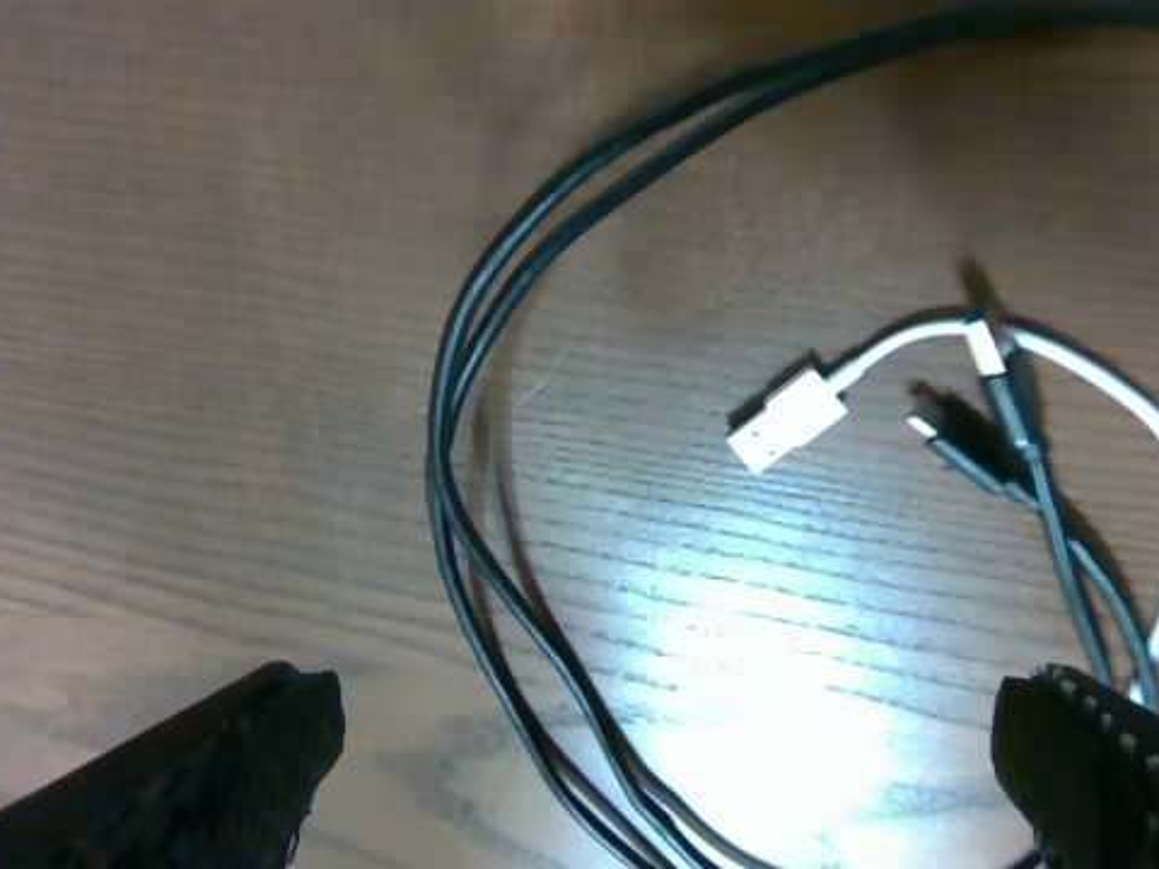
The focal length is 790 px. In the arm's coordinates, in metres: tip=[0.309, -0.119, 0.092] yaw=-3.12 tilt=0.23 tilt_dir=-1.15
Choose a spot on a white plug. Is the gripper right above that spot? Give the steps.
White plug: at (802, 409)
Where the gripper would land: (707, 473)
Error right in the picture ≈ 0.022 m
Error up in the picture ≈ 0.018 m
Picture right, in the arm's axes = (cos(yaw), sin(yaw)) = (cos(-3.12), sin(-3.12)) = (-1.000, -0.022)
Picture up, in the arm's axes = (-sin(yaw), cos(yaw)) = (0.022, -1.000)
Move = error right * picture right + error up * picture up = 0.022 * (-1.000, -0.022) + 0.018 * (0.022, -1.000) = (-0.022, -0.018) m
New position = tip + move = (0.309, -0.119) + (-0.022, -0.018) = (0.287, -0.137) m
Distance to move = sqrt((-0.022)^2 + (-0.018)^2) = 0.028 m
Lined up (within 0.02 m)? 0.028 >= 0.02, so no
